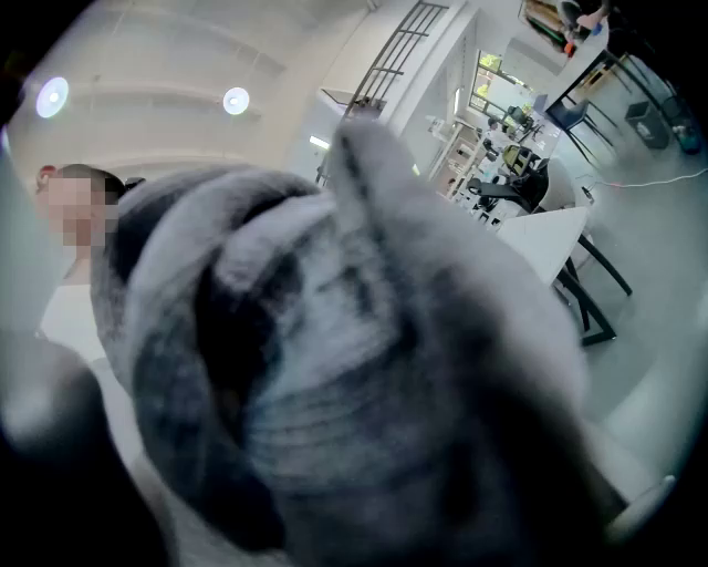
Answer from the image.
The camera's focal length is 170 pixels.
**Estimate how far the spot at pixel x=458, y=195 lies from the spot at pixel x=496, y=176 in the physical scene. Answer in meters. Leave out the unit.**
0.82

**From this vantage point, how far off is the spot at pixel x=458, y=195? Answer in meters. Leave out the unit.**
2.53

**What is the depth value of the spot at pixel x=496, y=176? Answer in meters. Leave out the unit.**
2.14

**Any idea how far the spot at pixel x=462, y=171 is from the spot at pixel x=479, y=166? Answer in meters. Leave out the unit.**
0.44

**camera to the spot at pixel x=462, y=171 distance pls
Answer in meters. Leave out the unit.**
2.28

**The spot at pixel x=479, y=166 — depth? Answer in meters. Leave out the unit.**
2.26

